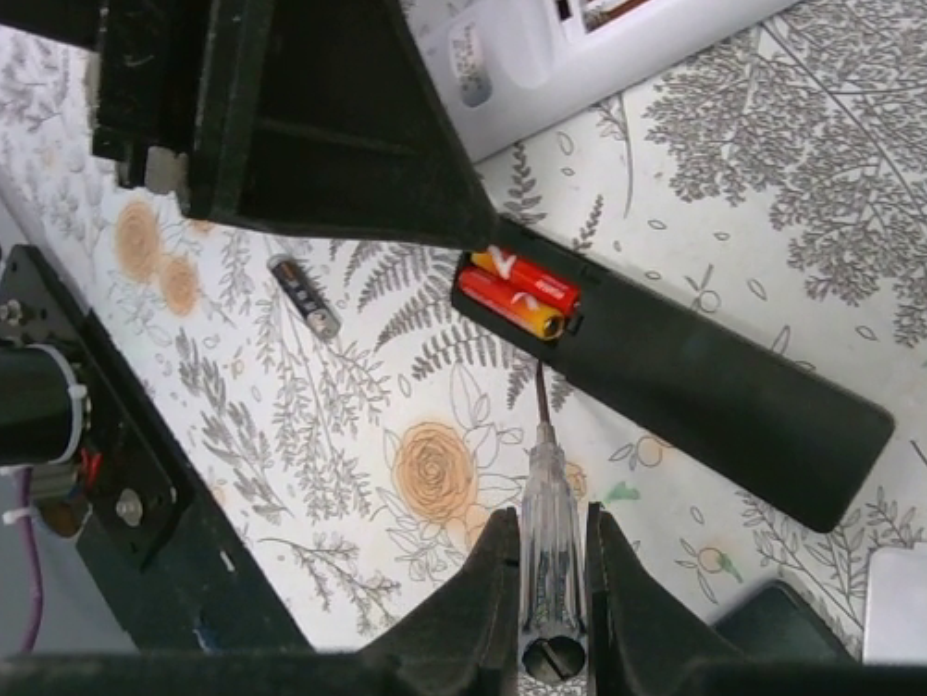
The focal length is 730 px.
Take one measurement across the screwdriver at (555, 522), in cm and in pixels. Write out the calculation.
Actual size ≈ 1.2 cm
Opposite edges: (520, 522), (578, 522)
Apparent size = 578 - 520 = 58 px
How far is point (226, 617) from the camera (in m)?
0.364
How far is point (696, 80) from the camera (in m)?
0.214
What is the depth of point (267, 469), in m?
0.331
